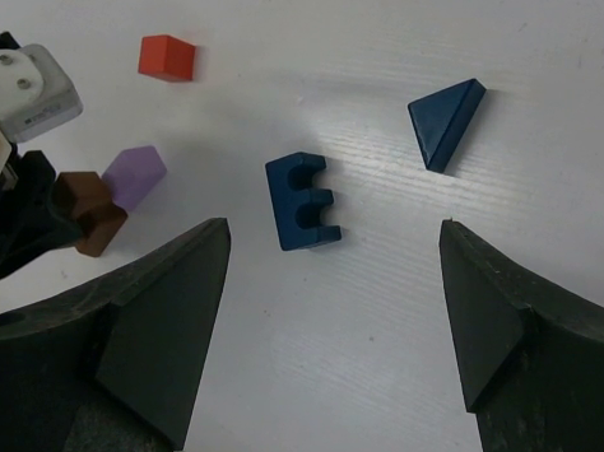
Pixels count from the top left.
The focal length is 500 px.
width of the pale purple block at (138, 169)?
A. 0.032 meters
B. 0.020 meters
C. 0.081 meters
D. 0.051 meters
D
camera to the blue block at (298, 203) distance pls
A. 0.313 meters
B. 0.593 meters
A
Please give distance of the blue block at (298, 203) from the pale purple block at (138, 169).
A. 0.160 meters
B. 0.670 meters
C. 0.078 meters
D. 0.327 meters
A
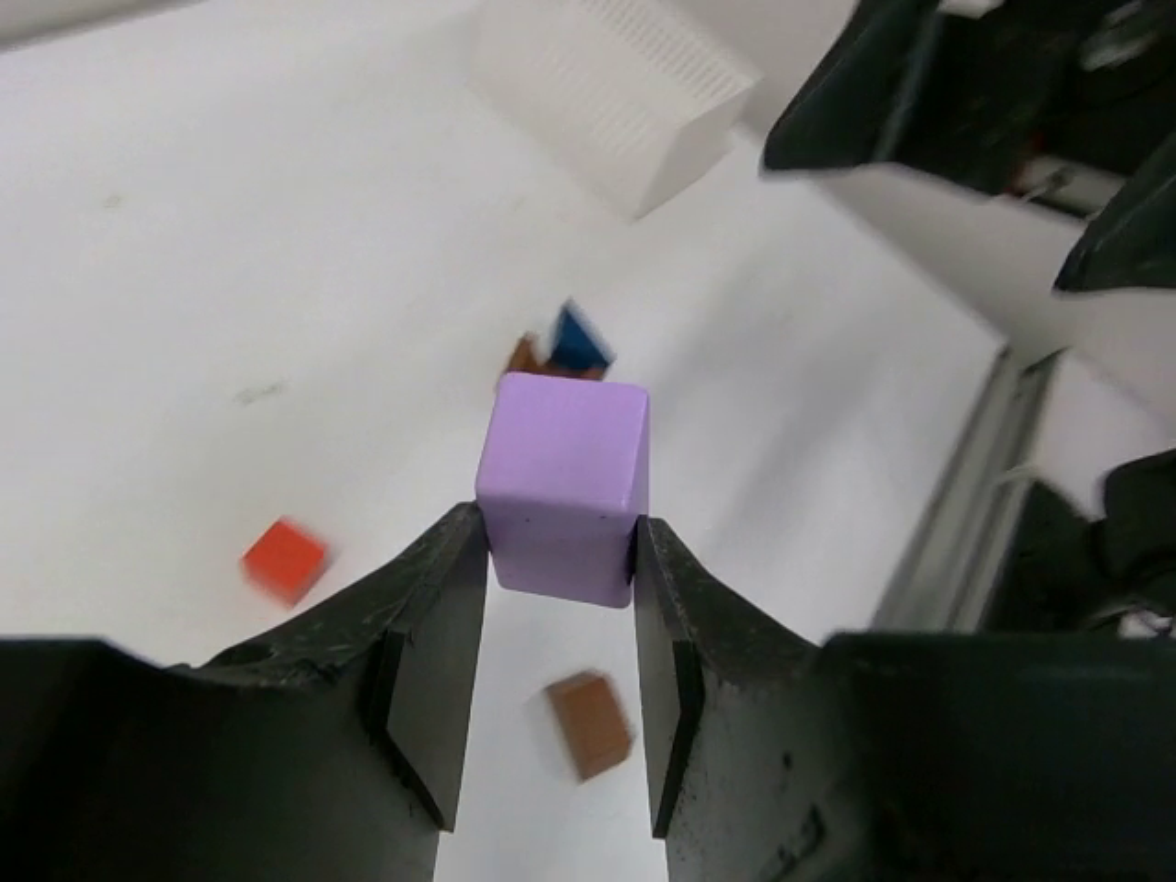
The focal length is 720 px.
width of the red block at (283, 561)?
A. 0.074 meters
B. 0.034 meters
B
camera to the brown block at (590, 715) distance pls
A. 0.376 meters
B. 0.096 meters
C. 0.190 meters
A
Please give distance of the red block at (283, 561) from the purple block at (565, 454).
A. 0.141 meters
B. 0.076 meters
C. 0.263 meters
C
